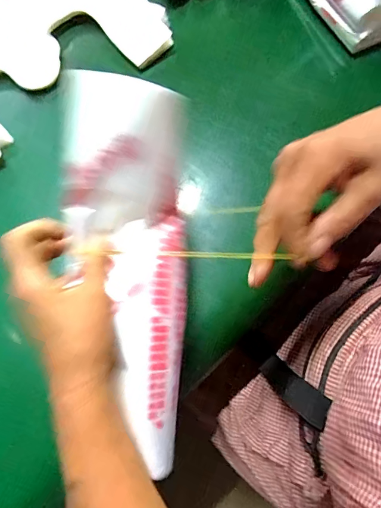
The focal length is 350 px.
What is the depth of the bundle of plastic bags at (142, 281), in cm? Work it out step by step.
Edges: (155, 85), (153, 480)
True size ≈ 30.7 cm
Size in pixels = √((155 − 153)² + (480 − 85)²) = 395 px
Distance from the camera = focal length × true size ÷ size in pixels = 350 × 30.7 ÷ 395 = 27.2 cm
